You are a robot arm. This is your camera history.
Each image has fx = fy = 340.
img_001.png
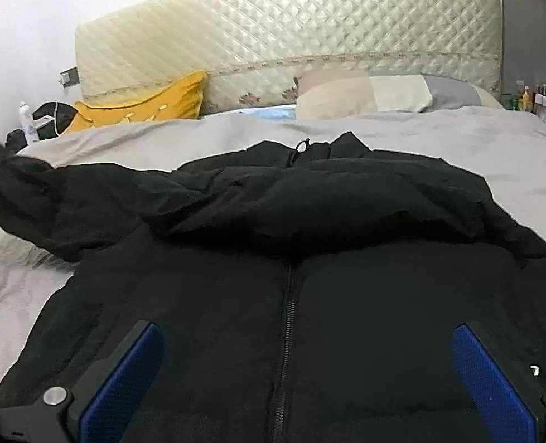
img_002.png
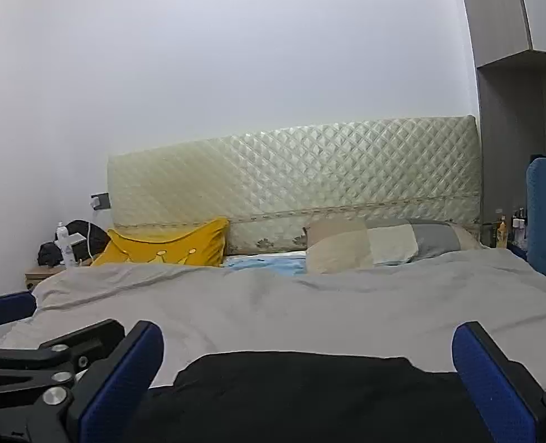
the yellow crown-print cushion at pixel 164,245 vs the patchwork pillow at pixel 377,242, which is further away yellow crown-print cushion
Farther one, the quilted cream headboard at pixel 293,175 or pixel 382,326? quilted cream headboard at pixel 293,175
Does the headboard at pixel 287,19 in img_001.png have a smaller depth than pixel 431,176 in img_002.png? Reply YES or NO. YES.
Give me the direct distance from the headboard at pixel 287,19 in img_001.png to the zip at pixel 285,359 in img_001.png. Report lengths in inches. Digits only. 46.6
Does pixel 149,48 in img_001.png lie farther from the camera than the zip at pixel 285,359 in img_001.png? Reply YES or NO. YES.
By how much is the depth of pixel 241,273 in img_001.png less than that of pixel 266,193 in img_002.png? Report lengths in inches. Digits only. 45.3
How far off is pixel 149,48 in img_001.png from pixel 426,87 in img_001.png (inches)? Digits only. 41.1
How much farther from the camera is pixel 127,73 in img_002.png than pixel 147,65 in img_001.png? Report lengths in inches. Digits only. 12.4
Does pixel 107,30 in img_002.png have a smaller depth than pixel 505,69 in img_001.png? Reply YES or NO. NO.
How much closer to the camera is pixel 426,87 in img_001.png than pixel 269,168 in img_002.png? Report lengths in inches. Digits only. 22.6
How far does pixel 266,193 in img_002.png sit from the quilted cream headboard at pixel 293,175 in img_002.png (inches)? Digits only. 5.4
